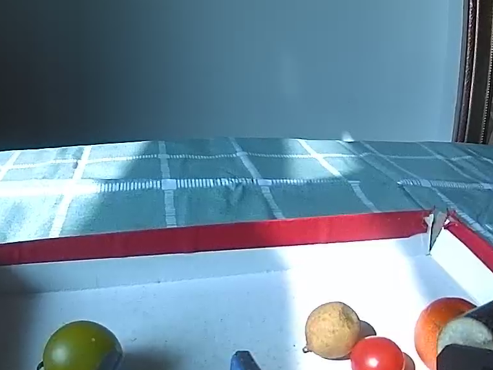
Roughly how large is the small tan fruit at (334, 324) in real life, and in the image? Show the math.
Actual span ≈ 2.8 cm
Endpoints: (324, 357), (341, 302)
Apparent span = √((341 − 324)² + (357 − 302)²) = 58 px
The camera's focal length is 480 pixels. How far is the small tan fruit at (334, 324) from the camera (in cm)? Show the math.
Distance from the camera = focal length × actual span ÷ apparent span = 480 × 2.8 ÷ 58 = 23.2 cm
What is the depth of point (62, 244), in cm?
28.2
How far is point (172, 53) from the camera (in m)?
1.043
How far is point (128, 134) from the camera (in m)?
1.145
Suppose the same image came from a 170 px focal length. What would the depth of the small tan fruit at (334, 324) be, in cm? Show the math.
Distance from the camera = focal length × actual span ÷ apparent span = 170 × 2.8 ÷ 58 = 8.2 cm
